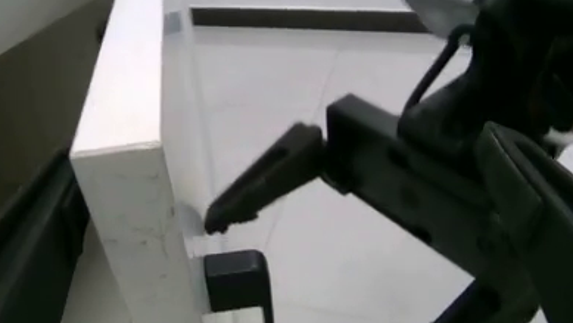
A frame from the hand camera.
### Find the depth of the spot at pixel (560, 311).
around 9.7 centimetres

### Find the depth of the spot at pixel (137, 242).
around 11.6 centimetres

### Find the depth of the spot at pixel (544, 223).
around 10.3 centimetres

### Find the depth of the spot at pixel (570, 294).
around 9.3 centimetres

